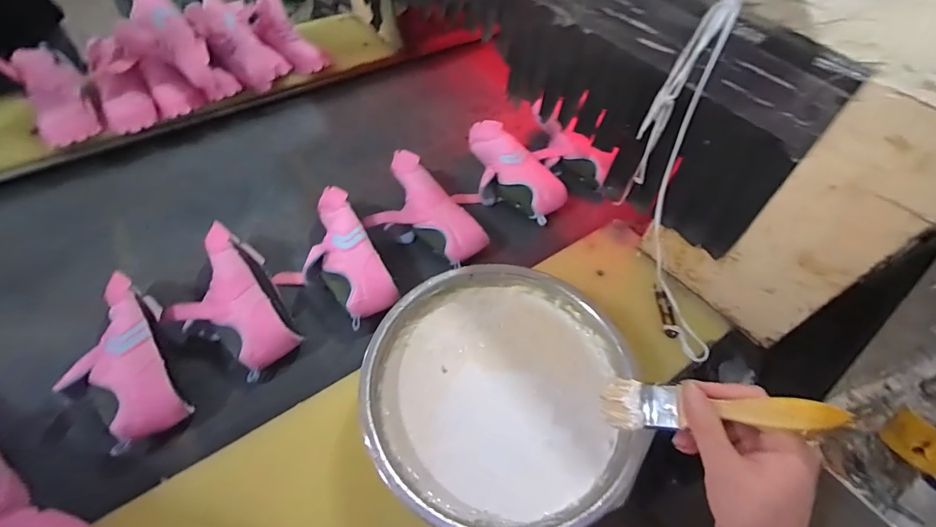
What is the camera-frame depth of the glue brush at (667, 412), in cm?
31.3
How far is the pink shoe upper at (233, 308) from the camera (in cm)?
66.8
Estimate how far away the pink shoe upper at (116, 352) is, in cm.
60.4
